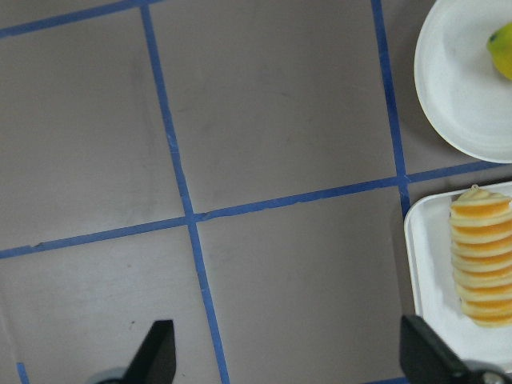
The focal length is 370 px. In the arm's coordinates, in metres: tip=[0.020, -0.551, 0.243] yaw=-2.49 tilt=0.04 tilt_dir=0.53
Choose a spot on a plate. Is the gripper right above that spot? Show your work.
Plate: pixel (474, 342)
Going straight down, the gripper lands at: (277, 218)
Error right in the picture: about 0.224 m
Error up in the picture: about -0.148 m
Picture right, in the arm's axes = (cos(yaw), sin(yaw)) = (cos(-2.49), sin(-2.49)) = (-0.795, -0.606)
Picture up, in the arm's axes = (-sin(yaw), cos(yaw)) = (0.606, -0.795)
Move = error right * picture right + error up * picture up = 0.224 * (-0.795, -0.606) + (-0.148) * (0.606, -0.795) = (-0.268, -0.018) m
New position = tip + move = (0.020, -0.551) + (-0.268, -0.018) = (-0.248, -0.569) m
Length of the move = sqrt((-0.268)^2 + (-0.018)^2) = 0.269 m
Lined up (within 0.02 m)? 0.269 >= 0.02, so no
